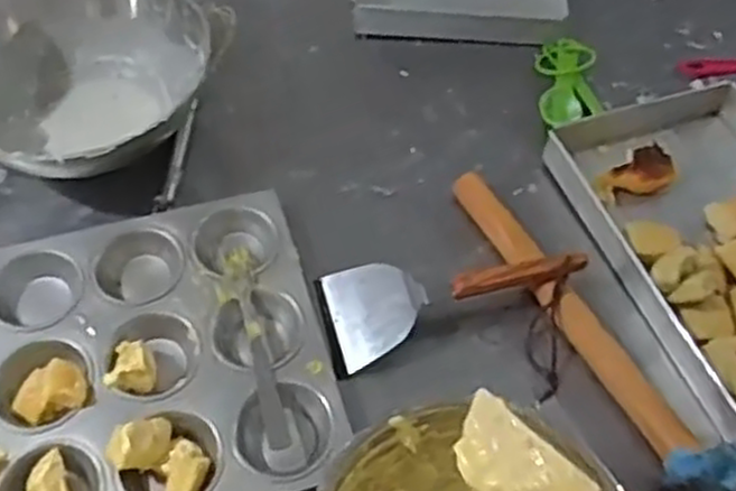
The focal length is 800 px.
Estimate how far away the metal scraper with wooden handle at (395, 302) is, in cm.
67.3
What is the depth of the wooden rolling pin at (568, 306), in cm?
66.1
